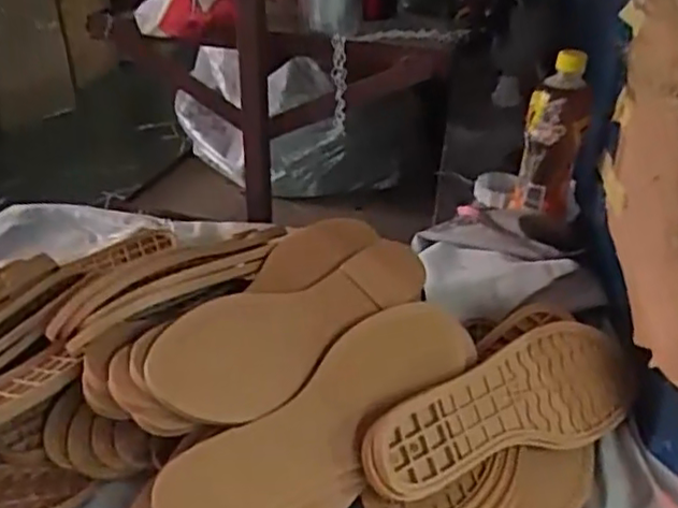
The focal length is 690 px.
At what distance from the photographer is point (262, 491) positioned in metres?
0.425

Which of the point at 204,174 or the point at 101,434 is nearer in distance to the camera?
the point at 101,434

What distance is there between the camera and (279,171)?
1.130m

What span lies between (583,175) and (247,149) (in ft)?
1.537

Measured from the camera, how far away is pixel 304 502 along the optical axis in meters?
0.434

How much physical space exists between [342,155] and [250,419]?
2.467 ft

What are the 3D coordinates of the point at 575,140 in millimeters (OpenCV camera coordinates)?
(254, -122, 738)

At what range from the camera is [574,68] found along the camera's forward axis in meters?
0.712

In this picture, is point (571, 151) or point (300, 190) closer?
point (571, 151)

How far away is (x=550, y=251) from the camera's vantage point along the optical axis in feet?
2.332

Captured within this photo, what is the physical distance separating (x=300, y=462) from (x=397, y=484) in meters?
0.063

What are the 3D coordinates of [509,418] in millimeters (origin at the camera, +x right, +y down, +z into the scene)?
(120, 115, 485)

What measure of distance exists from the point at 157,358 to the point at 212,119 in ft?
2.679

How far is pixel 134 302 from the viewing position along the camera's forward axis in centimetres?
48.8

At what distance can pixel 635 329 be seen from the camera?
52.5 cm

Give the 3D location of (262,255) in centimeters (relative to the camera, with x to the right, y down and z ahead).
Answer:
(-6.3, 0.1, 57.0)

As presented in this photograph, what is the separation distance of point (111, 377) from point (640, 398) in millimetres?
395

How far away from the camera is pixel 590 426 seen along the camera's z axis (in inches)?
20.33

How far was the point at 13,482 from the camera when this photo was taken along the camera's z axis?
1.728 ft

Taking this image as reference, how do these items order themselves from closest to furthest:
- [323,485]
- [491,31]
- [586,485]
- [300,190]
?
[323,485] → [586,485] → [300,190] → [491,31]

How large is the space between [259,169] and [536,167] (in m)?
0.444

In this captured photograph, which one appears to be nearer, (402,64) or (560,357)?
(560,357)

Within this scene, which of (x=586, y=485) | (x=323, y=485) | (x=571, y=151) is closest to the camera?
(x=323, y=485)
